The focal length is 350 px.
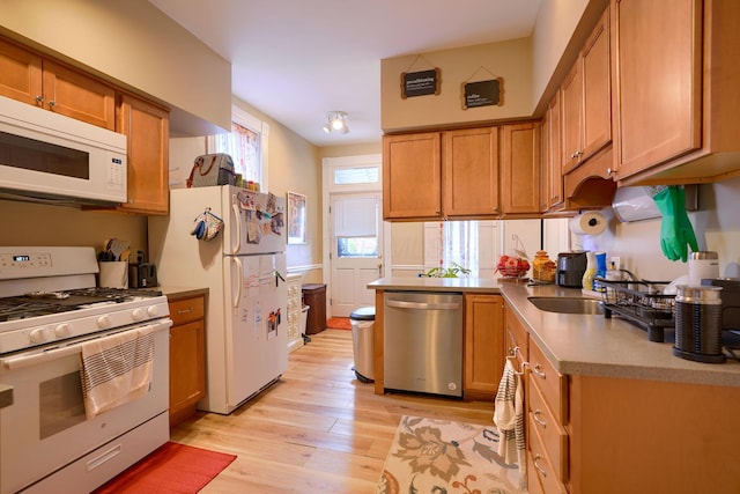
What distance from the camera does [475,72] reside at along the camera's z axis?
2848mm

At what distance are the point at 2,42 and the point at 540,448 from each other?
2.92 m

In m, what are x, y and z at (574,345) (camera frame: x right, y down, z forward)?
(0.61, 0.30, 1.05)

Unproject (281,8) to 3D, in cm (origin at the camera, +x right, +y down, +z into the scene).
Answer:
(-60, -161, 236)

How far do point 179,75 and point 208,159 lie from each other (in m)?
0.60

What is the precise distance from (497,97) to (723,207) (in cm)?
190

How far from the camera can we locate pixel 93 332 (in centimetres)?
165

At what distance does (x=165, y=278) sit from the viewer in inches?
102

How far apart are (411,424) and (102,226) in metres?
2.51

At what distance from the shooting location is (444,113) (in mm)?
2914

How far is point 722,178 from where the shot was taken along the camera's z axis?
4.02ft

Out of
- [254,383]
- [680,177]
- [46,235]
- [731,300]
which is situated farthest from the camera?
[254,383]

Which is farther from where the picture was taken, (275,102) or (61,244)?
(275,102)

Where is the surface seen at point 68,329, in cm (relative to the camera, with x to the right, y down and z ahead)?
(-133, 36, 154)

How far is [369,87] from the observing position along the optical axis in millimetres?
3590

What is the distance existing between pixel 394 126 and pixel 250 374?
232 centimetres

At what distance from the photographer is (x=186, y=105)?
8.42 ft

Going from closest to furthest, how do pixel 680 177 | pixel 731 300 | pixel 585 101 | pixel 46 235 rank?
1. pixel 731 300
2. pixel 680 177
3. pixel 585 101
4. pixel 46 235

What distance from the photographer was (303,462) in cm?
199

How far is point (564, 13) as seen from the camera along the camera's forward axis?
5.99 ft

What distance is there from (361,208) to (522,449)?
170 inches

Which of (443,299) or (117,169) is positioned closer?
(117,169)
